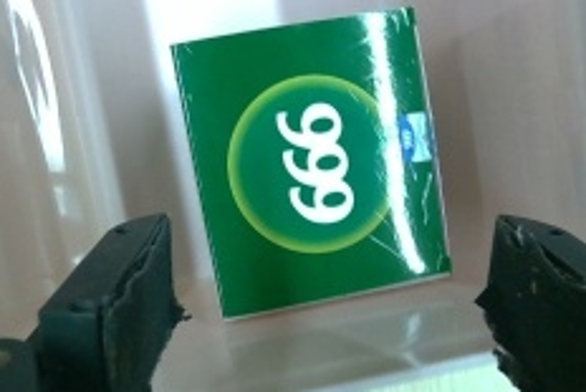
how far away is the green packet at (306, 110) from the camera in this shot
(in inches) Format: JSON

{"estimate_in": 6.6}

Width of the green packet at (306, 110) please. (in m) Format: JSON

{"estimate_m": 0.074}

